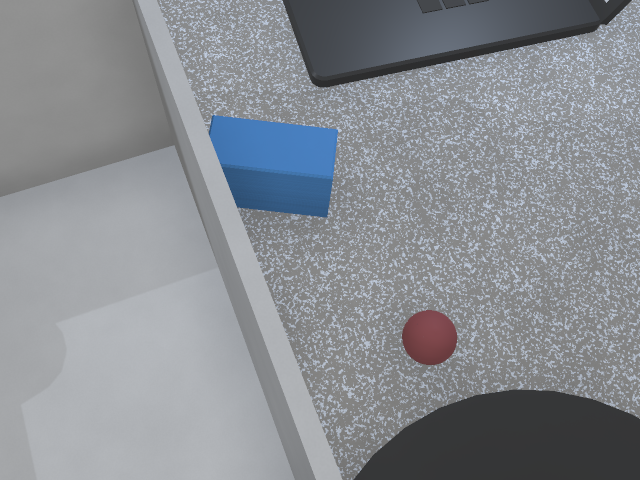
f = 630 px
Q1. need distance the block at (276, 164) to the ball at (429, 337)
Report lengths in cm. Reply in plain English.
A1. Looks like 13.1 centimetres.

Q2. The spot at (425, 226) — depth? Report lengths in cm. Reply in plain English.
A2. I'd estimate 41.2 centimetres.

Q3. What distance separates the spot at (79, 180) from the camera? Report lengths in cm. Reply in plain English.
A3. About 40.8 centimetres.

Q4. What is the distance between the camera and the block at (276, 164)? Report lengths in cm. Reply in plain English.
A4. About 36.3 centimetres.

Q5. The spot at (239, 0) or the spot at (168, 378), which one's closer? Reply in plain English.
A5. The spot at (168, 378) is nearer.

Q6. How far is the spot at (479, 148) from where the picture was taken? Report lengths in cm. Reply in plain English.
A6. The depth is 43.9 centimetres.

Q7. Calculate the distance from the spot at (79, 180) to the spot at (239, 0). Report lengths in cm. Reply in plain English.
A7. I get 18.8 centimetres.

